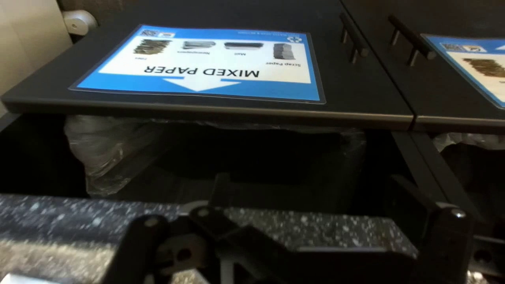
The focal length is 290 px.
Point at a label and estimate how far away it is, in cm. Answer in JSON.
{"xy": [229, 63], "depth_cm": 38.0}
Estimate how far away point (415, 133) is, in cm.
31.1
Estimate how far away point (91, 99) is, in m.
0.31
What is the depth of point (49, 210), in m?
0.18
